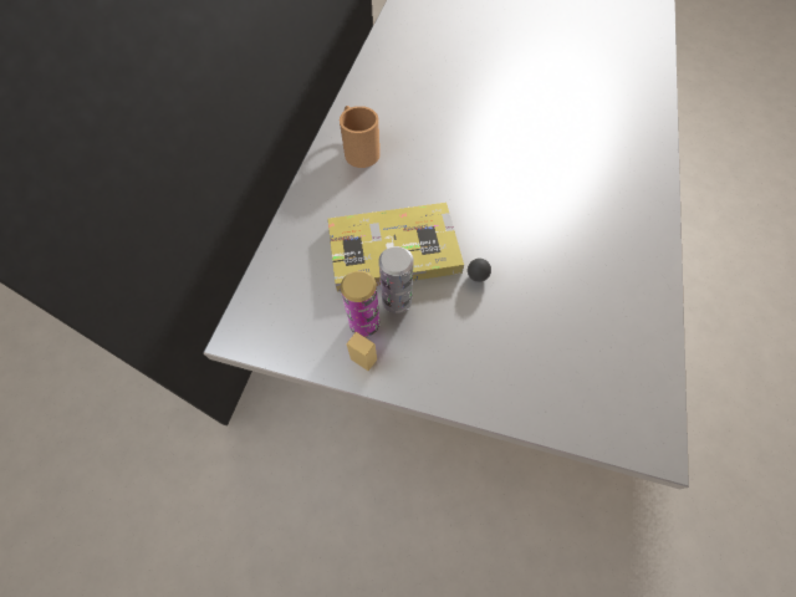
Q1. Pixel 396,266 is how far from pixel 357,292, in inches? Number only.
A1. 3

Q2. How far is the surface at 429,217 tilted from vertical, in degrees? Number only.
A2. 90

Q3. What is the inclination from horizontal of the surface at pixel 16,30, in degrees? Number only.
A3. 90

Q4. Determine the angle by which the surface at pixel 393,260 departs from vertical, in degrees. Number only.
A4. 90

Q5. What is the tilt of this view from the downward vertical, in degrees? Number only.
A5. 28

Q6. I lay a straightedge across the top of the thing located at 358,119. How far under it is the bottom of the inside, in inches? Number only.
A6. 3

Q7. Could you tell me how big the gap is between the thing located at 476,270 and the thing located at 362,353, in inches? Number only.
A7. 9

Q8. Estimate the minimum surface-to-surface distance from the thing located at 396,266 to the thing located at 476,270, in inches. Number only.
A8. 4

